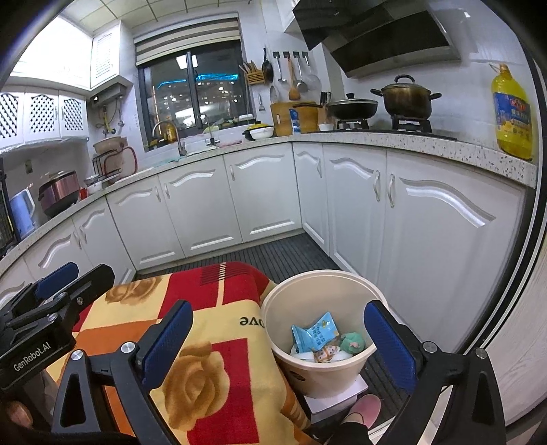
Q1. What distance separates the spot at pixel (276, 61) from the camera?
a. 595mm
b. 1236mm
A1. b. 1236mm

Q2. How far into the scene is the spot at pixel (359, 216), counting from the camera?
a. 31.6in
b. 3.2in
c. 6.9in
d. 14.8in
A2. a. 31.6in

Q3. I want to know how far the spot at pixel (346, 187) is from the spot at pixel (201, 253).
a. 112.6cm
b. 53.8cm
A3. a. 112.6cm

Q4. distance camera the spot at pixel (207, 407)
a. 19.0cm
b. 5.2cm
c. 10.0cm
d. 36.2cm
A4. a. 19.0cm

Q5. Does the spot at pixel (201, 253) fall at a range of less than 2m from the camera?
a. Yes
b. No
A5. a. Yes

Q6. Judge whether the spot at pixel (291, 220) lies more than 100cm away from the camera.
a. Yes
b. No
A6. a. Yes

